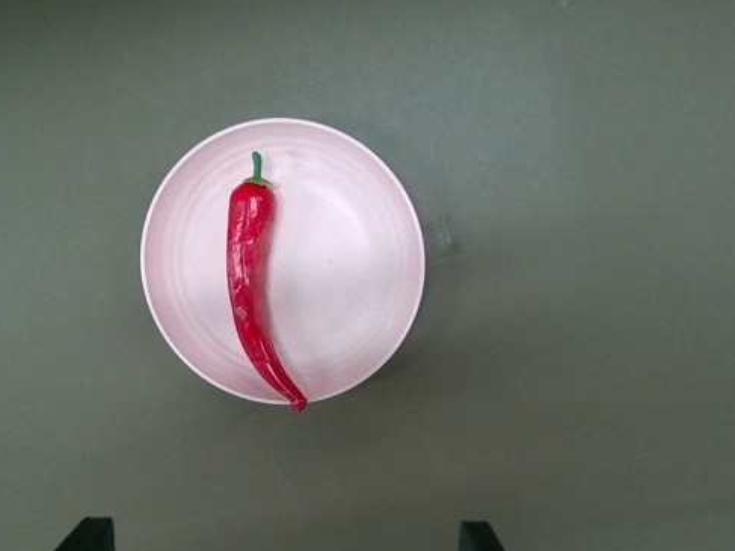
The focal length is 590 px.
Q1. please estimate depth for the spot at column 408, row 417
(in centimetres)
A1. approximately 44.1 cm

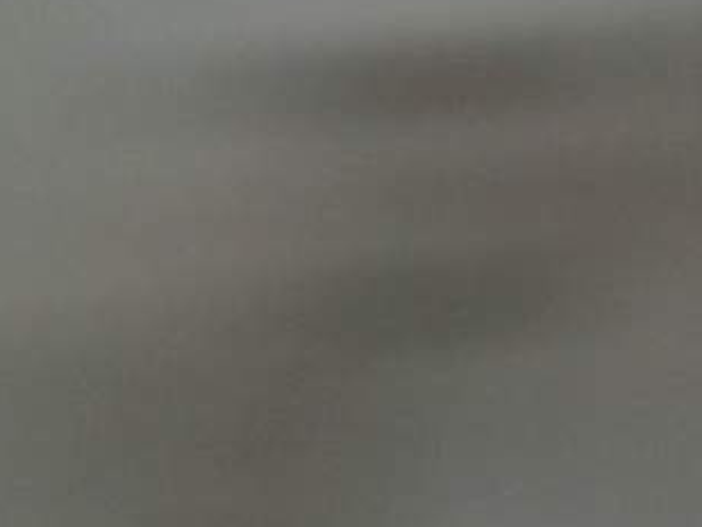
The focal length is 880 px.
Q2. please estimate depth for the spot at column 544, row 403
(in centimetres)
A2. approximately 41.8 cm

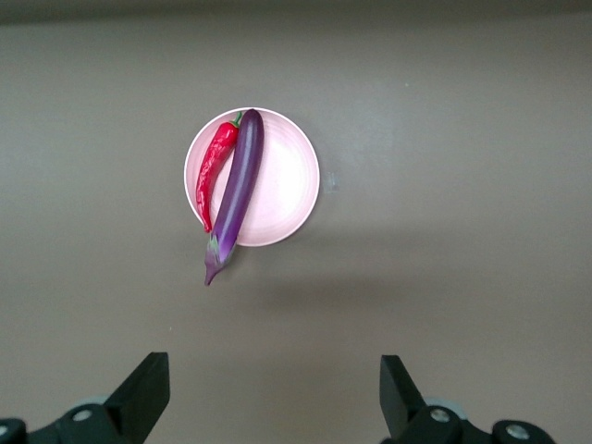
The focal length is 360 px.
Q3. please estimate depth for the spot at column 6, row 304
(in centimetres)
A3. approximately 60.7 cm

